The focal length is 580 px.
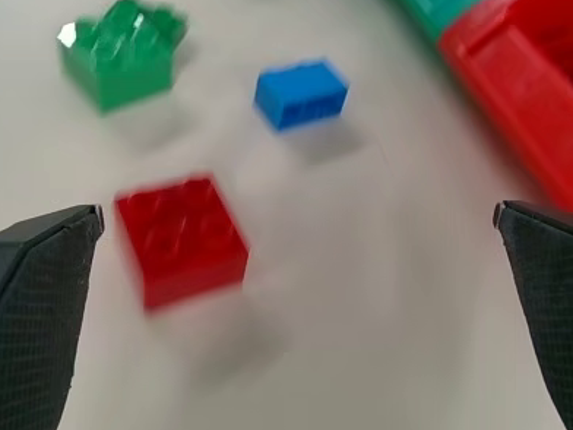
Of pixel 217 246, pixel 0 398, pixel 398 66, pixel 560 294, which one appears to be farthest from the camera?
pixel 398 66

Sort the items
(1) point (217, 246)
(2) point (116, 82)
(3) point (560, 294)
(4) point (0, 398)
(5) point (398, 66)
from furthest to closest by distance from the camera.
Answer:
(5) point (398, 66)
(2) point (116, 82)
(1) point (217, 246)
(3) point (560, 294)
(4) point (0, 398)

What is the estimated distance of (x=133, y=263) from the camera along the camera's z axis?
0.163 meters

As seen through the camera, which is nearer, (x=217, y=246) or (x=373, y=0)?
(x=217, y=246)

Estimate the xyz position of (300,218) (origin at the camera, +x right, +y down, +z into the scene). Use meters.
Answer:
(0.005, 0.001, 0.205)

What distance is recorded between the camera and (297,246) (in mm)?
197

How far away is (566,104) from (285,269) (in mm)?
110

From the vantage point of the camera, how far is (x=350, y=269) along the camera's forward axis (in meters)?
0.194

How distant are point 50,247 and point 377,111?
19.0cm

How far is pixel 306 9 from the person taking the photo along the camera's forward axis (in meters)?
0.294

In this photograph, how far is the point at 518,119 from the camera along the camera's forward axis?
20.9 cm

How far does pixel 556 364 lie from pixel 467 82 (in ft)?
0.541

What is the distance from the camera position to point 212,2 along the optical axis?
287mm

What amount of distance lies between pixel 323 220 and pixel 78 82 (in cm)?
11.3

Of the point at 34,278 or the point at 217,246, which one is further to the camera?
the point at 217,246

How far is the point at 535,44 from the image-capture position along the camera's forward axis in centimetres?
22.8

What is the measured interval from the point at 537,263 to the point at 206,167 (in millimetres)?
144

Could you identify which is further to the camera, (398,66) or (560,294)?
(398,66)

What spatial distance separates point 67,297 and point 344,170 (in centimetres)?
15.1

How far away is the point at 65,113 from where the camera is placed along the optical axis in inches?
8.79

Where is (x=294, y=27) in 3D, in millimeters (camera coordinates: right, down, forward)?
(4, -93, 282)

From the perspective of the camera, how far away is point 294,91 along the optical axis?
22.1 centimetres

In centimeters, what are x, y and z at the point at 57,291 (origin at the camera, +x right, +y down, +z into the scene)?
(-3.2, 1.1, 8.2)
